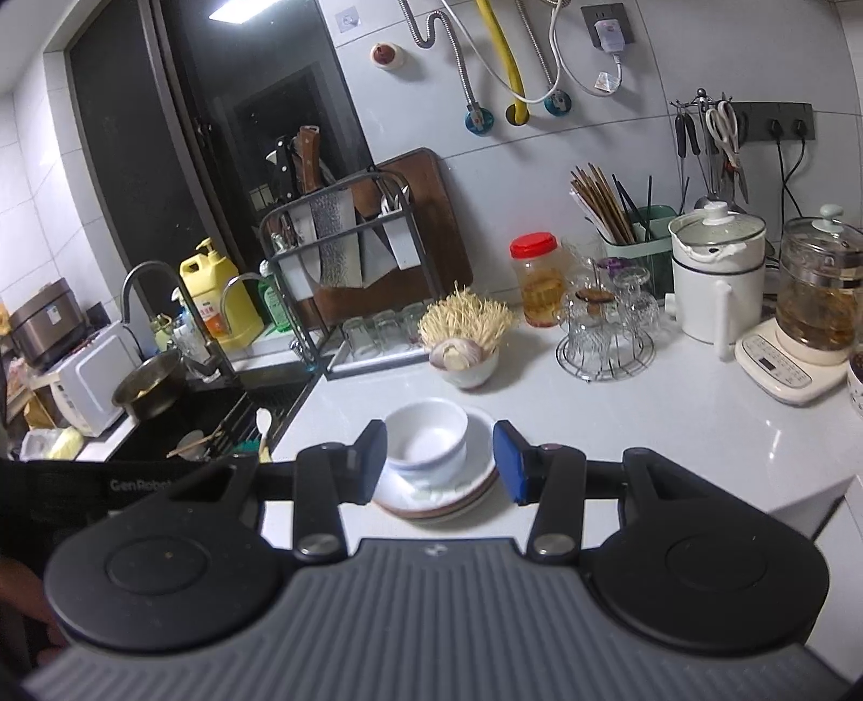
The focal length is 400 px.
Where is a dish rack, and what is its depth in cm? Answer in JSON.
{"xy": [337, 366], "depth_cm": 83.3}
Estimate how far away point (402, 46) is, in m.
0.631
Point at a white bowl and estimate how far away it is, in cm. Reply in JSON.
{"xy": [426, 427], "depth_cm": 52.9}
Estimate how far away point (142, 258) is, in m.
1.141
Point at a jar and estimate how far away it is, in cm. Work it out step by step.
Pixel: (540, 263)
Edge pixels: (533, 233), (554, 325)
Span in the image = sqrt((554 - 533)^2 + (325 - 233)^2) = 94 px
Actual span ≈ 18.3 cm
Depth = focal length * actual span / span in the image = 400 * 18.3 / 94 = 77.9 cm
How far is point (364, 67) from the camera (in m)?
0.666
